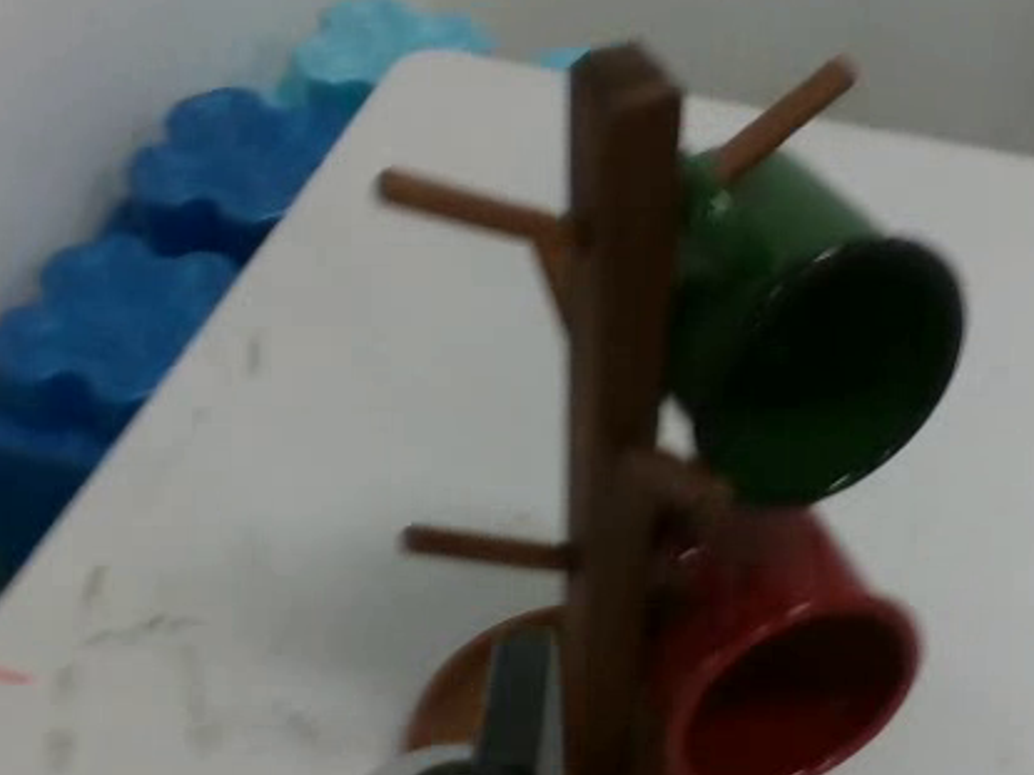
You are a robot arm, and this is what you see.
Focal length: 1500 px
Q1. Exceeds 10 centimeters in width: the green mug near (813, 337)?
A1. no

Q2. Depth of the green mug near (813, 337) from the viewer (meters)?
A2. 0.455

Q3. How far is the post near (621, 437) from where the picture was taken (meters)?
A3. 0.436

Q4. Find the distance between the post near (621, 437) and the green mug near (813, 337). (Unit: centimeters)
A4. 6.8

